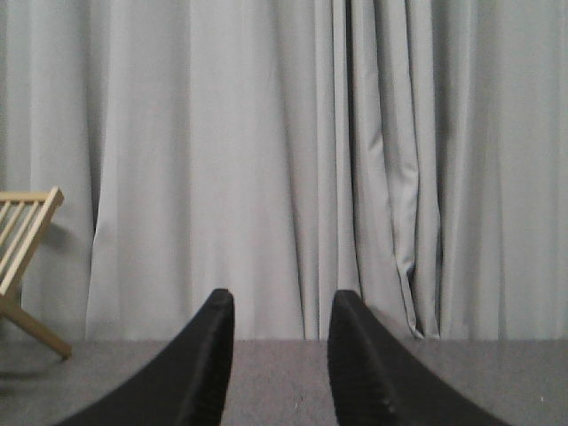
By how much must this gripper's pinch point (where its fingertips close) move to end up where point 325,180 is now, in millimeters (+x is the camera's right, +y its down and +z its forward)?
(68, -57, 611)

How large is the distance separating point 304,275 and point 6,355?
0.50 metres

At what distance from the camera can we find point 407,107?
0.72 metres

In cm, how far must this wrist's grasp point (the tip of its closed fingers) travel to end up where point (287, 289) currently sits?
65.6

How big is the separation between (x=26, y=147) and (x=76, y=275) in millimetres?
229

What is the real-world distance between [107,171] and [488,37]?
673 mm

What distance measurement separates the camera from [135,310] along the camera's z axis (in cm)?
76.0

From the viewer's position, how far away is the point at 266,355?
709mm

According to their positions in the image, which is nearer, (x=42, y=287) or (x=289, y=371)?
(x=289, y=371)

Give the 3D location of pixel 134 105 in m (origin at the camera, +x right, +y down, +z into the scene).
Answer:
(-0.247, -0.148, 0.724)

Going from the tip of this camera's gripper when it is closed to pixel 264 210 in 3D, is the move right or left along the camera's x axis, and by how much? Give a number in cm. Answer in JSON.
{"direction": "left", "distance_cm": 3.3}

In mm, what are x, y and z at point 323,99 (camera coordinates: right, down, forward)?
(64, -156, 715)

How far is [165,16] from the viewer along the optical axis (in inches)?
29.11

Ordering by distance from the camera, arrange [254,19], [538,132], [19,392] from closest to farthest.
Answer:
[19,392], [254,19], [538,132]

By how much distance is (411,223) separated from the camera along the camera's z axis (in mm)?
725

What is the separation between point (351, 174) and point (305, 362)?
12.29 inches

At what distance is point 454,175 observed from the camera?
73.8 centimetres

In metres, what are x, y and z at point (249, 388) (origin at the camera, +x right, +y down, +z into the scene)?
(-0.048, 0.269, 0.615)

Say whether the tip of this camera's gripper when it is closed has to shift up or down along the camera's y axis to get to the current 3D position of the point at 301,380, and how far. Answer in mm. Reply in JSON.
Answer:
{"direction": "down", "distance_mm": 233}

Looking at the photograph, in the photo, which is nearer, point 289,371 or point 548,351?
point 289,371

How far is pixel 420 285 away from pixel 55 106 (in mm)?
674

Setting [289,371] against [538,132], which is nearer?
[289,371]

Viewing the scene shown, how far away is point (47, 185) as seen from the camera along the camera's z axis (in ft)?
2.40

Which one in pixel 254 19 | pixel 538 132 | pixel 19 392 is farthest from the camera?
pixel 538 132

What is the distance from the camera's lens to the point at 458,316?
2.494ft

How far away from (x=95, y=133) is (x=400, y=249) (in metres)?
0.55

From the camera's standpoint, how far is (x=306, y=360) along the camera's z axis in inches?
27.09
